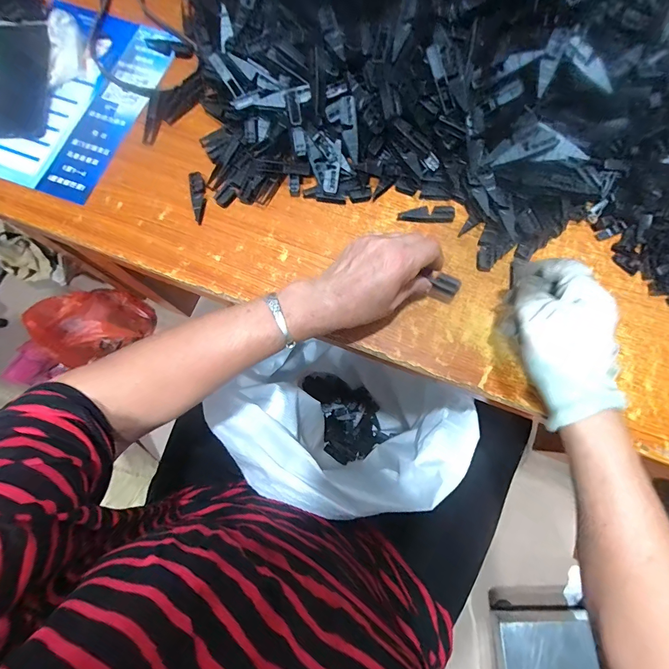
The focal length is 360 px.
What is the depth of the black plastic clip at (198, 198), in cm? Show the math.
Opposite edges: (195, 171), (200, 225)
Actual size: about 6.5 cm
Apparent size = sqrt((200 - 195)^2 + (225 - 171)^2) = 54 px
Depth = focal length * actual size / apparent size = 360 * 6.5 / 54 = 43.3 cm
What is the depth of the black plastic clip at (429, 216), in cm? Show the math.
Opposite edges: (398, 214), (455, 214)
Actual size: about 6.7 cm
Apparent size = 455 - 398 = 57 px
Depth = focal length * actual size / apparent size = 360 * 6.7 / 57 = 42.3 cm
